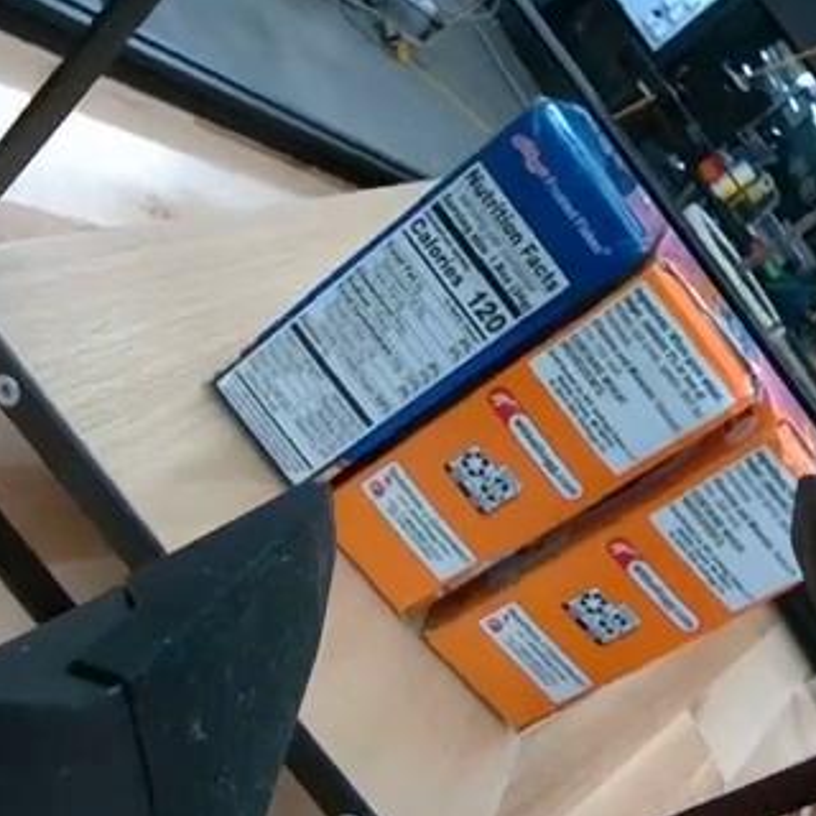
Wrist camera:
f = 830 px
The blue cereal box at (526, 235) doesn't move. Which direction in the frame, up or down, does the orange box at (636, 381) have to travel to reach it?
up

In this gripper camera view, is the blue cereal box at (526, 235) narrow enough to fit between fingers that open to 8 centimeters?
Yes

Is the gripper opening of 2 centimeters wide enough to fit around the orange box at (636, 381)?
No

